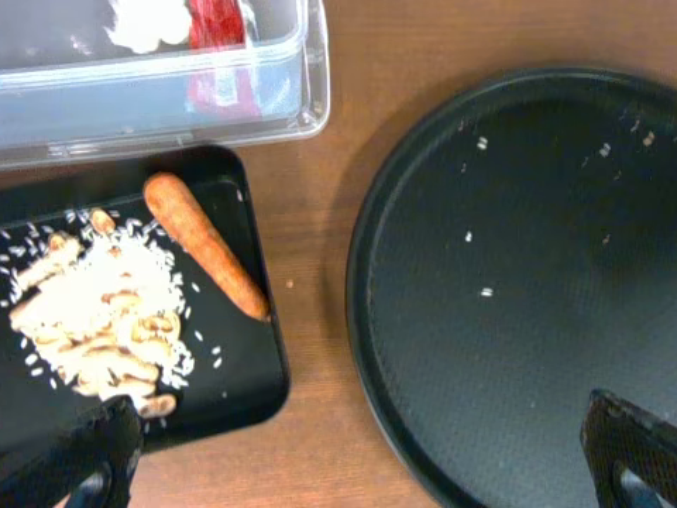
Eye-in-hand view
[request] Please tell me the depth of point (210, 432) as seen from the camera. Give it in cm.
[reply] About 30.6 cm.
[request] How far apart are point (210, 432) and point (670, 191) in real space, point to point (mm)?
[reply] That's roughly 389 mm.
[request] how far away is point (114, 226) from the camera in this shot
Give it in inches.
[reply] It's roughly 13.4 in from the lens.
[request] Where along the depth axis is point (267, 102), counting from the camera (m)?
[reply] 0.325 m.
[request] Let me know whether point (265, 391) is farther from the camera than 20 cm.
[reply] yep
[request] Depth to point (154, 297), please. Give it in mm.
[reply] Around 329 mm.
